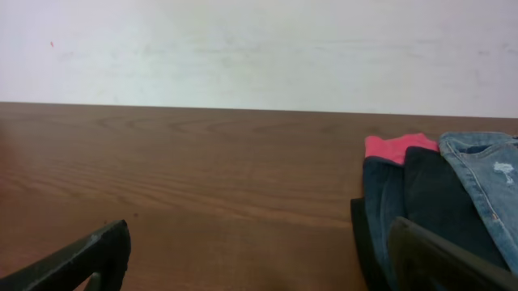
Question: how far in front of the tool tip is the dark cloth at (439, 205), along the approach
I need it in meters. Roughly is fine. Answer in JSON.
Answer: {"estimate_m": 0.15}

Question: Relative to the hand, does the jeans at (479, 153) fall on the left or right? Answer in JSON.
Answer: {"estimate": "right"}

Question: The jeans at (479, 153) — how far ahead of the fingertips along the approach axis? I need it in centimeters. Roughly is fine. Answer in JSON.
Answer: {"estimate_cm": 25}

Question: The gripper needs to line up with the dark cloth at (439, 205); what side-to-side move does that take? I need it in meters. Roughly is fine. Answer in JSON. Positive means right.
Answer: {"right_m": 0.19}

